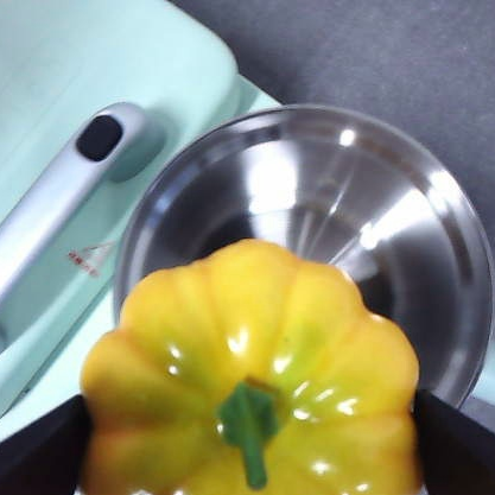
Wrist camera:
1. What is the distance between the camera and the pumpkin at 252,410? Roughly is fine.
It's about 4 inches away.
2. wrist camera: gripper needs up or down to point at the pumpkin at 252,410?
Up, in its own frame.
